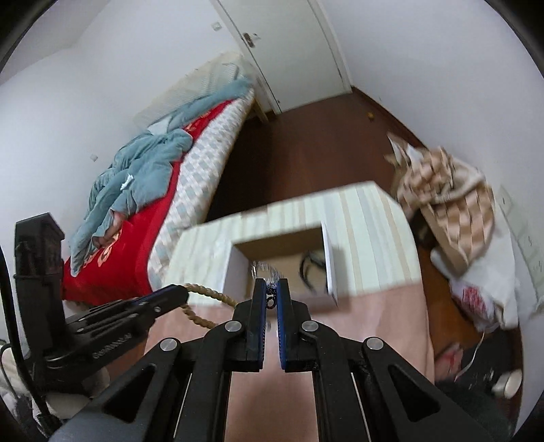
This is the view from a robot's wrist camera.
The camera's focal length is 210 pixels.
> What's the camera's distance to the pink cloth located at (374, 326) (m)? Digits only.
0.256
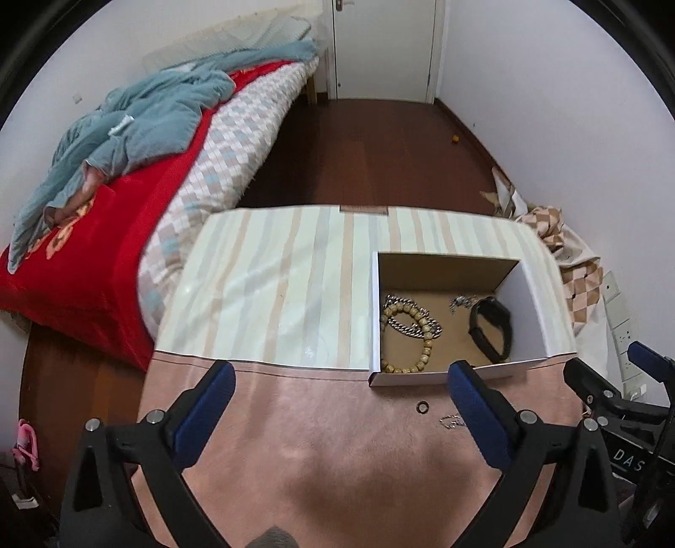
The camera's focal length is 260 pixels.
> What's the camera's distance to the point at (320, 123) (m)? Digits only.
1.464
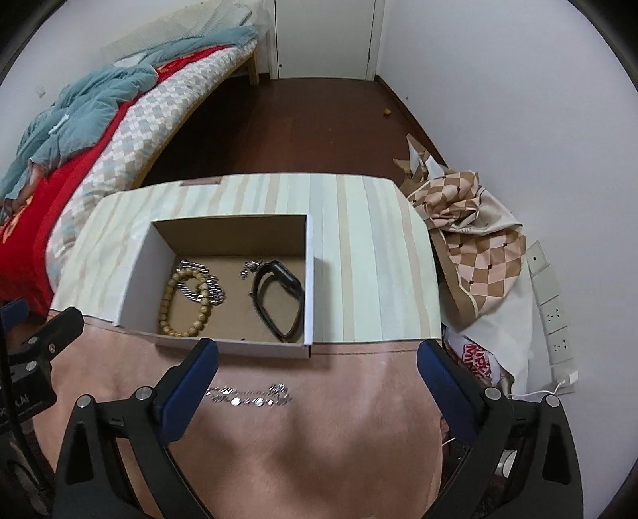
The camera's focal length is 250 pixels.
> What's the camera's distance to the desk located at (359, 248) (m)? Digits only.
0.281
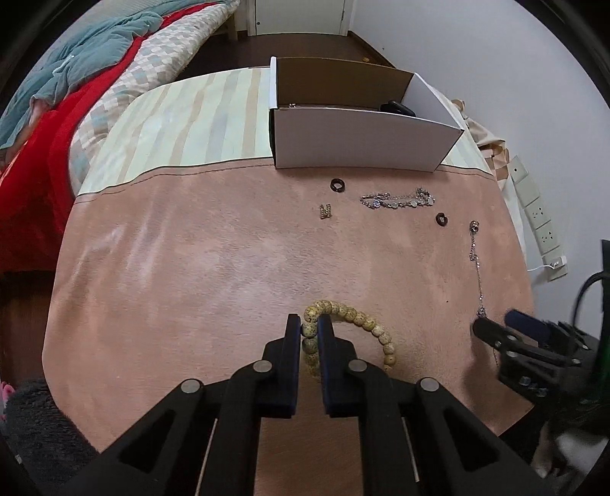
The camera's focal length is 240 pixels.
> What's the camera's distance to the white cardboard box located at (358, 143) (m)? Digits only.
0.180
